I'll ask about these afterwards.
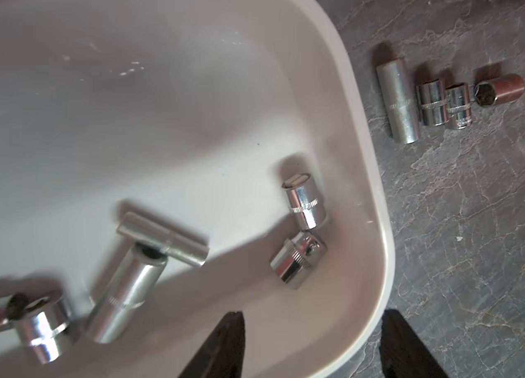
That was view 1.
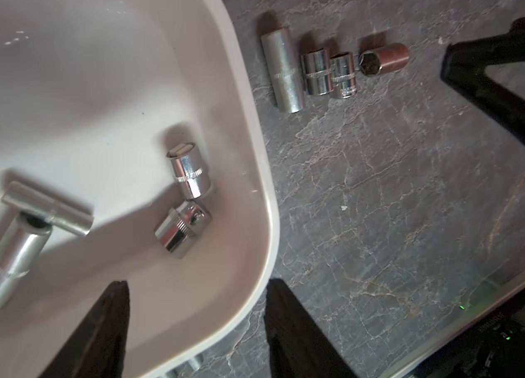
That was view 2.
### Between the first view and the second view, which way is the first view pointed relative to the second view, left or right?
left

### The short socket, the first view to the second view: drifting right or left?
left

